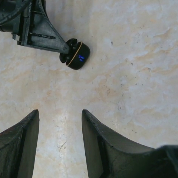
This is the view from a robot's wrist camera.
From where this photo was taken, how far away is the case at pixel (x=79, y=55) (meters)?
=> 0.309
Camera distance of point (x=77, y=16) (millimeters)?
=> 349
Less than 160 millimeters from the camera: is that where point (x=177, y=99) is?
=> nope
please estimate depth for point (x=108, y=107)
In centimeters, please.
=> 30.7
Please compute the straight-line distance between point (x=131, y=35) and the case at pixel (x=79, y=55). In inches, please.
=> 4.0
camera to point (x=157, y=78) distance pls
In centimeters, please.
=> 28.3
